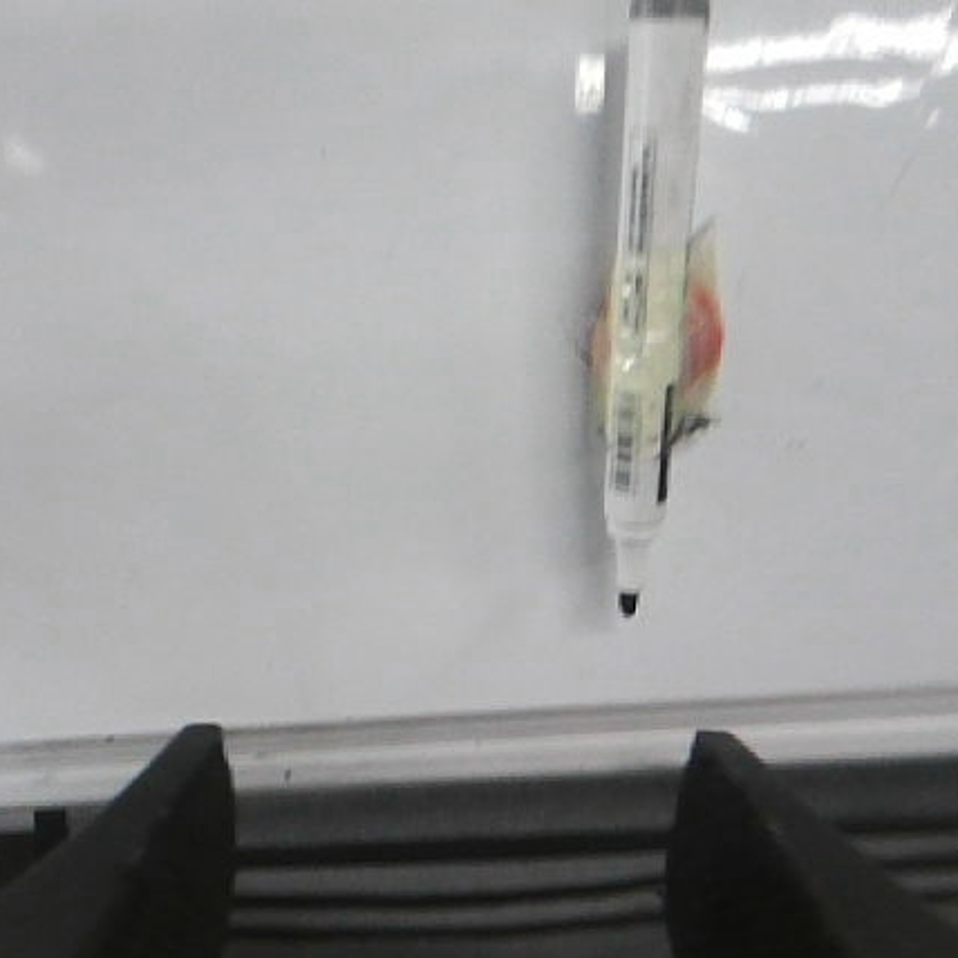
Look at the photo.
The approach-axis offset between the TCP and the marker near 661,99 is 15.5 centimeters.
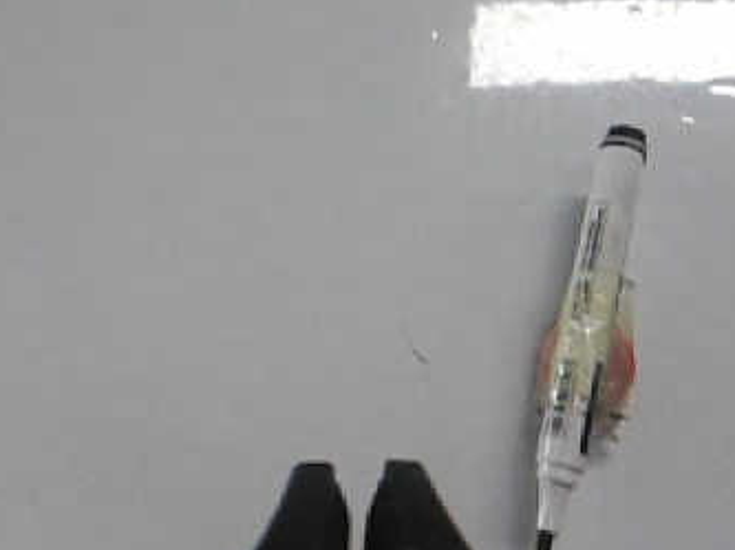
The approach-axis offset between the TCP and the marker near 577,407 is 18.7 centimeters.
